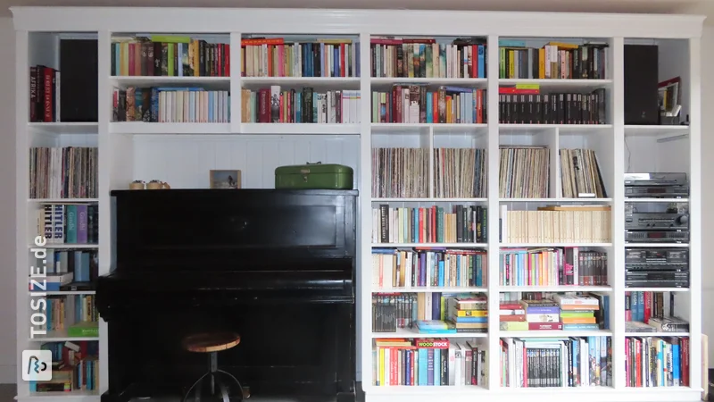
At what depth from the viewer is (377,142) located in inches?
131

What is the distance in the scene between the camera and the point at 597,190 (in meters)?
3.10

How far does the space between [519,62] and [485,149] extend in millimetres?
578

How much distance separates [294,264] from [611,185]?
1997mm

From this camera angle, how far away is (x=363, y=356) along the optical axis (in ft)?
9.77

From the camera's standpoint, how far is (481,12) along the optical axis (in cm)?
294

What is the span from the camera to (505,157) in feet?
10.1

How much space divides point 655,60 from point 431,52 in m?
1.40

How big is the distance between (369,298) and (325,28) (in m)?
1.65

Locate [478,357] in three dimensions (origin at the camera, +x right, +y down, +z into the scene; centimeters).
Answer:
(76, 98, 307)

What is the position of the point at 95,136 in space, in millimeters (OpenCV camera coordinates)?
(-1729, -427, 3252)

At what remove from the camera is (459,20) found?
2969 mm

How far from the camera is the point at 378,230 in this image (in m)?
3.03

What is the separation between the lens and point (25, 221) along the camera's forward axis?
9.53 ft

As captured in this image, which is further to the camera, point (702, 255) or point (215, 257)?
point (702, 255)

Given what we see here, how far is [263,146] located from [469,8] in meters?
1.59

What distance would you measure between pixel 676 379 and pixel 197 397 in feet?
9.54

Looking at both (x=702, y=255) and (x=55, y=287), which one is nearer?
(x=55, y=287)

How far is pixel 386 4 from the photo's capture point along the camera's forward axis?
305 centimetres

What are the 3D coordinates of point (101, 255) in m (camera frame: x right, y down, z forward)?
(-1.51, 0.32, 2.91)
